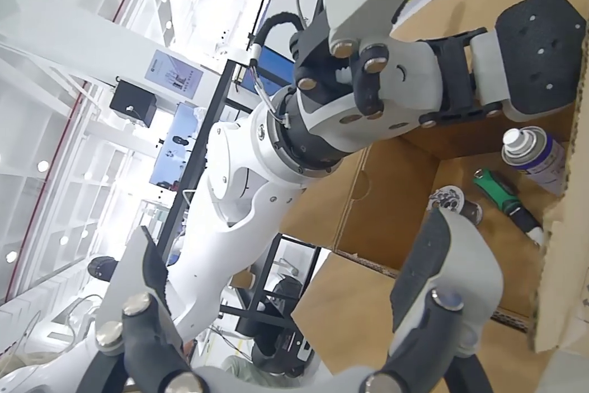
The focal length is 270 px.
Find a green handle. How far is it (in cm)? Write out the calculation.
Pixel: (490, 182)
Opposite edges: (478, 170), (514, 208)
Size in pixels = sqrt((514 - 478)^2 + (208 - 170)^2) = 52 px
Actual size: about 7.3 cm
Distance = focal length * actual size / size in pixels = 270 * 7.3 / 52 = 37.9 cm
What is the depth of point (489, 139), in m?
0.375
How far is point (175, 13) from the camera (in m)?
4.794
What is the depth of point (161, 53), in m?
3.385
